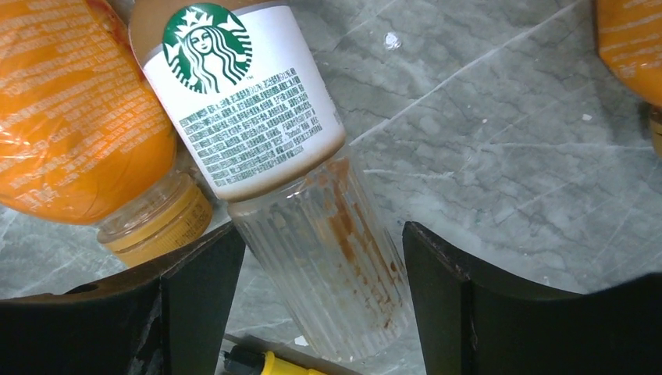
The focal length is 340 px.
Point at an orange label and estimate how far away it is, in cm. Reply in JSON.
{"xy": [88, 144], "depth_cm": 9.8}
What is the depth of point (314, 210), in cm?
10.8
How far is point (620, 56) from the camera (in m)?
0.131
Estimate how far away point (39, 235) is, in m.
0.162
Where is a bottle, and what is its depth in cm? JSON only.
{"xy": [222, 51], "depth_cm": 9.1}
